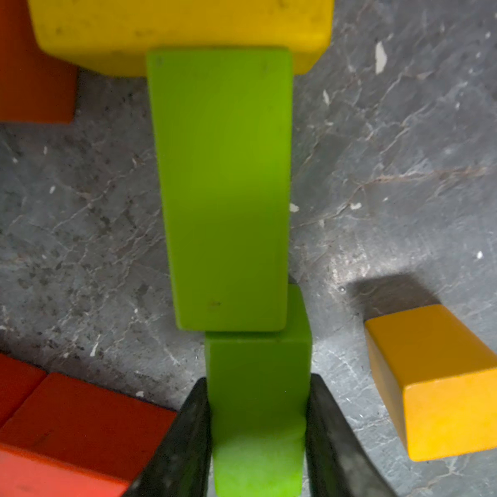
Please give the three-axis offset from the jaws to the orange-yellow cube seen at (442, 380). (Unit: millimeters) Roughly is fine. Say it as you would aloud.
fifty millimetres to the right, twenty-two millimetres up and eleven millimetres back
